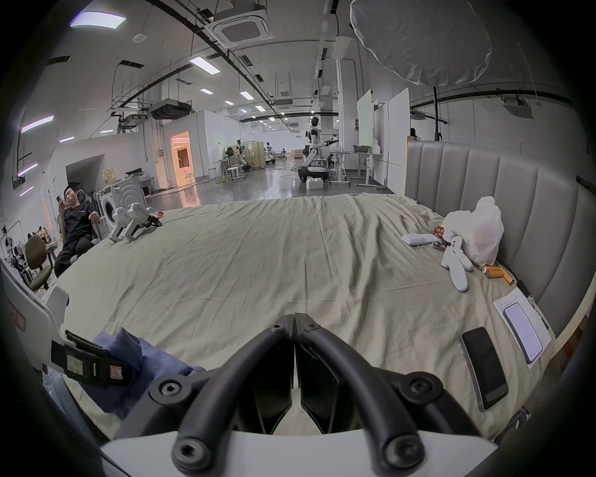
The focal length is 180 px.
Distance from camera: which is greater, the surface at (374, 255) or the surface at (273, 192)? The surface at (273, 192)
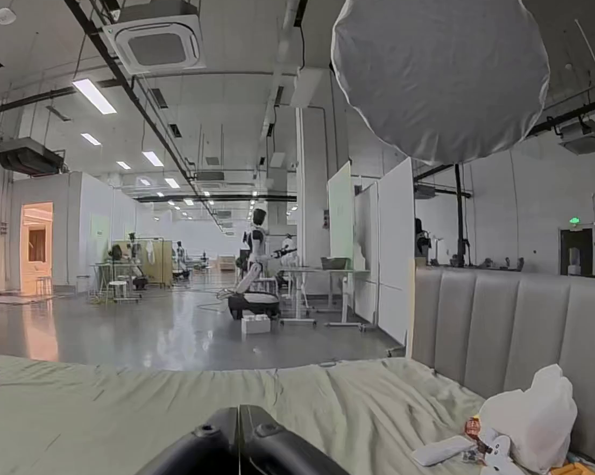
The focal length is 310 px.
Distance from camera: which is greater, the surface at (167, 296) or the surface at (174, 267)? The surface at (174, 267)
